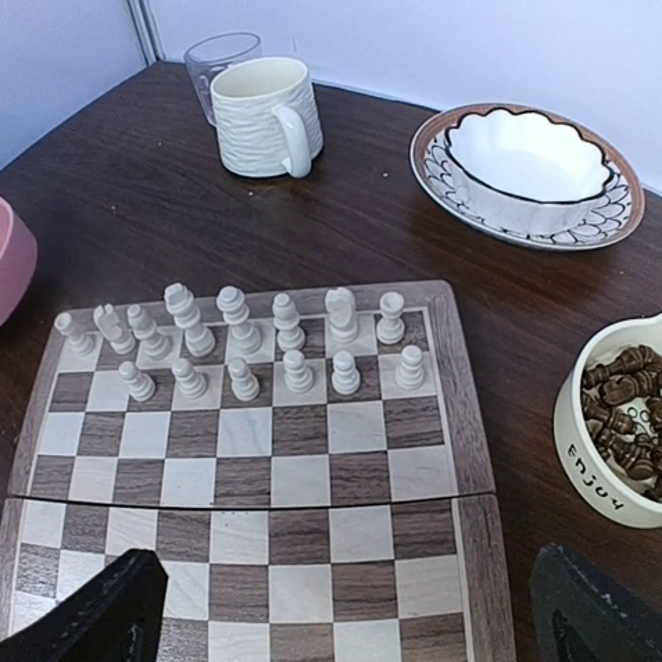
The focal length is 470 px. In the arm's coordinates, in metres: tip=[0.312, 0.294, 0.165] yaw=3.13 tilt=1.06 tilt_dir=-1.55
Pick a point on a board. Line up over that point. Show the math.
Board: at (244, 555)
Going straight down, the gripper lands at: (369, 609)
Gap right in the image ≈ -0.060 m
Gap up in the image ≈ 0.027 m
Image right, in the arm's axes = (cos(yaw), sin(yaw)) = (cos(3.13), sin(3.13)) = (-1.000, 0.012)
Image up, in the arm's axes = (-sin(yaw), cos(yaw)) = (-0.012, -1.000)
Move = gap right × image right + gap up × image up = -0.060 × (-1.000, 0.012) + 0.027 × (-0.012, -1.000) = (0.060, -0.028) m
New position = tip + move = (0.312, 0.294) + (0.060, -0.028) = (0.372, 0.266) m
Distance to move = √(0.060² + (-0.028)²) = 0.066 m
Lined up already (within 0.02 m)? 0.066 ≥ 0.02, so no
